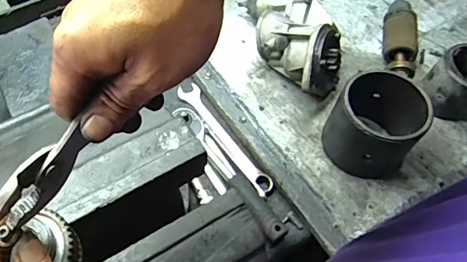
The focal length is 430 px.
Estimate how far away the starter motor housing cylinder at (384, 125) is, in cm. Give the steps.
Edges: (410, 79), (340, 169)
Physical span ≈ 15.8 cm
Span in pixels = √((410 − 340)² + (169 − 79)²) = 114 px
Distance from the camera = focal length × physical span ÷ span in pixels = 430 × 15.8 ÷ 114 = 59.6 cm
